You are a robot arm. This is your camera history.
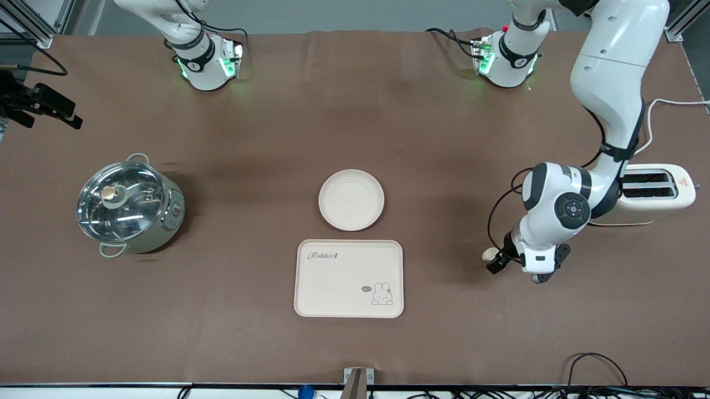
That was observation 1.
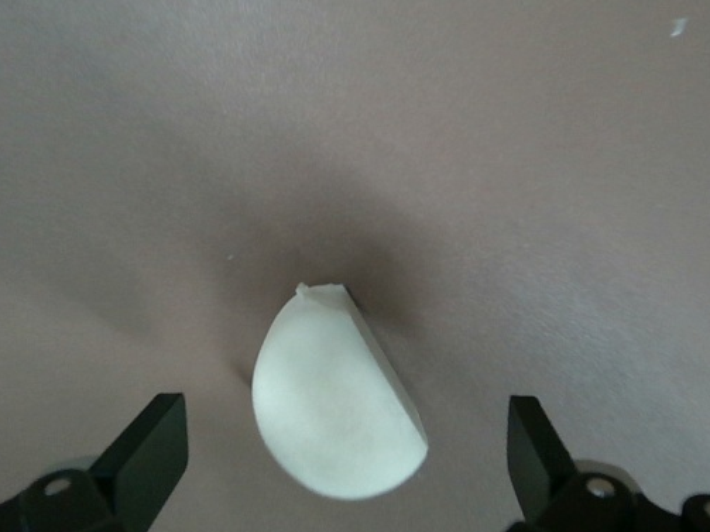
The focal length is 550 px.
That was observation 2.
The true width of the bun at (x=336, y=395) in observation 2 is 4.5 cm.
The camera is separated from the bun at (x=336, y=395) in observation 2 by 16.5 cm.
